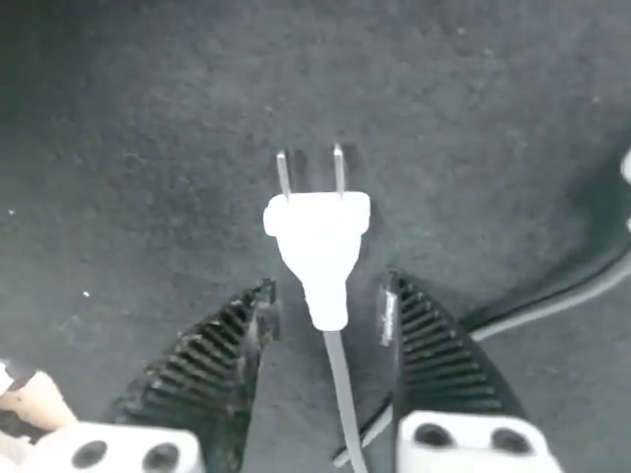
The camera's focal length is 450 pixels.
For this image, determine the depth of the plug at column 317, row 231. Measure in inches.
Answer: Its depth is about 4.3 in.
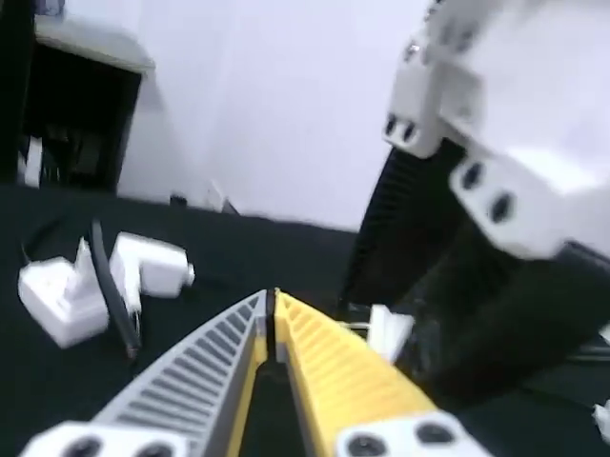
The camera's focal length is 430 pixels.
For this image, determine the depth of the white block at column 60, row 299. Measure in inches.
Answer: Its depth is about 9.1 in.
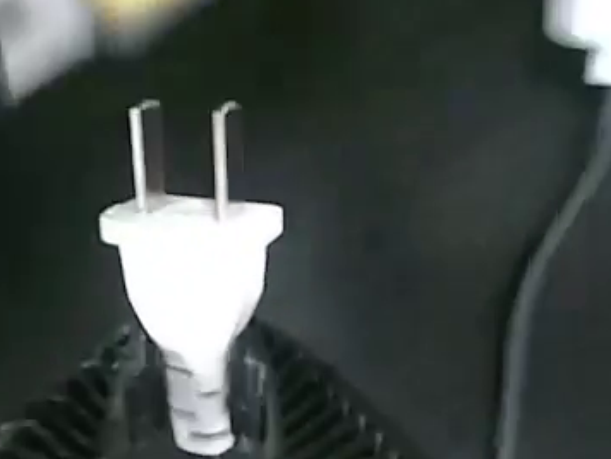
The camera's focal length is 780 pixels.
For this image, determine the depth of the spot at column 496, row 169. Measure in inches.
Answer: Its depth is about 6.9 in.
